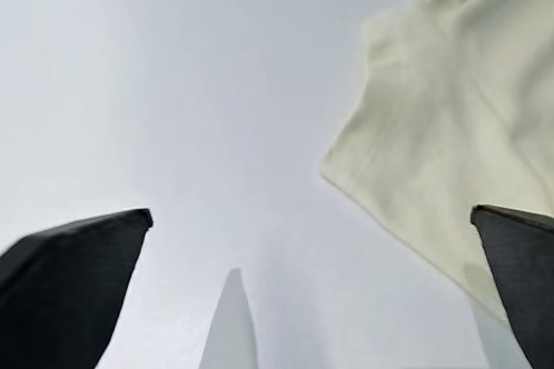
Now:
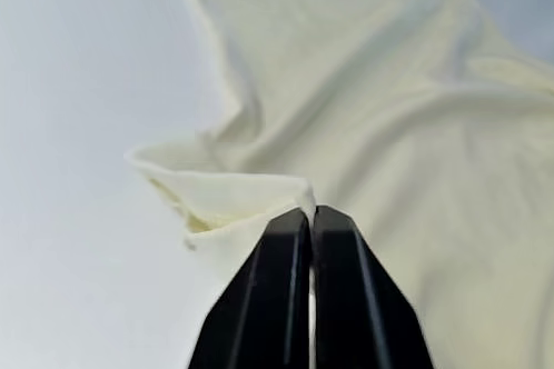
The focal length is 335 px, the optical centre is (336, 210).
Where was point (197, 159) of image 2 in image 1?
[423, 34]
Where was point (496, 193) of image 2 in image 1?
out of view
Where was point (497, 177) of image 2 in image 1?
out of view
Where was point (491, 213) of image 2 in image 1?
out of view
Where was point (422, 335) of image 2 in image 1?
on the gripper
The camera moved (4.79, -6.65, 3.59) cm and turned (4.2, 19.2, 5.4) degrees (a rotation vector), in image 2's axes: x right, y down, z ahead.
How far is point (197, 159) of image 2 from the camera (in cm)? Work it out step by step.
Match in image 1: (423, 34)
Lens distortion: small
With the camera's turn undone = (423, 34) rotated by (-4.2, -19.2, -5.4) degrees = (293, 66)
Parallax in x = 293 - 197 = 96 px
Pixels from centre = 293 - 336 = -43 px
Depth = (focal length × move right - pixels from centre × move ahead) / parallax = (335 × 4.79 - (-43) × 3.59) / 96 = (1604.65 - (-154.37)) / 96 = 1759.02 / 96 = 18.3 cm
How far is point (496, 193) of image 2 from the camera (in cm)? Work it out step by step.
Match in image 1: out of view, so can't triangulate
Depth ≈ 24.9 cm
